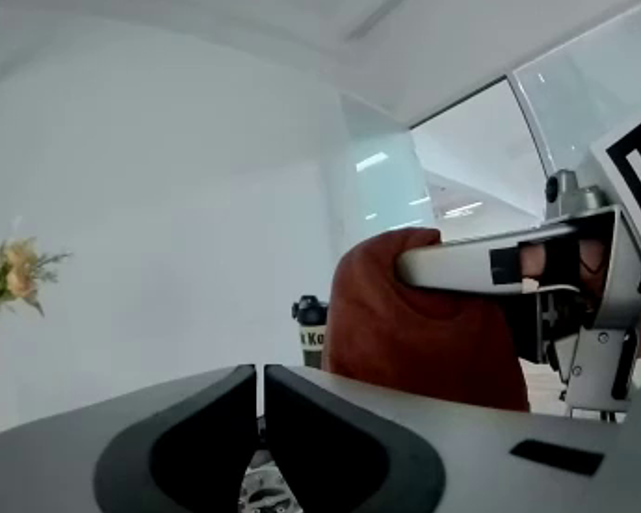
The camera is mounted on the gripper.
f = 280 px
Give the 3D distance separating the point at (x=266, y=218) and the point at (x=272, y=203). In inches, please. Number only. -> 3.4
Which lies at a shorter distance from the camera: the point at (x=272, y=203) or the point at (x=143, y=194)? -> point at (x=143, y=194)
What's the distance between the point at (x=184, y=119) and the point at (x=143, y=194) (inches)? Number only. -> 16.4
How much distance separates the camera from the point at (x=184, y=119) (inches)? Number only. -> 42.6
